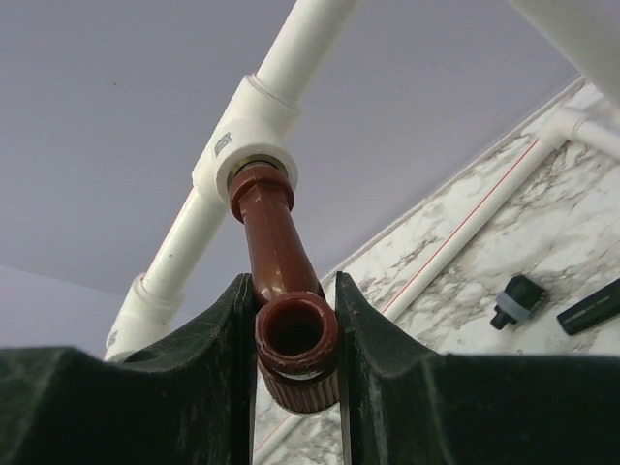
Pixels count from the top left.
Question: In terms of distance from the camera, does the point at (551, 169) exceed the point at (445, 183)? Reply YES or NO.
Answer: NO

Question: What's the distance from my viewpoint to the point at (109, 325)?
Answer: 84.9 centimetres

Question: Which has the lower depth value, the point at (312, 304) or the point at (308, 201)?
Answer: The point at (312, 304)

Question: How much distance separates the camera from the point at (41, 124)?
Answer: 52.6 centimetres

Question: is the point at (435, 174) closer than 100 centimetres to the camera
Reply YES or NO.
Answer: YES

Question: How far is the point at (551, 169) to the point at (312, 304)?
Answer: 47.5 centimetres

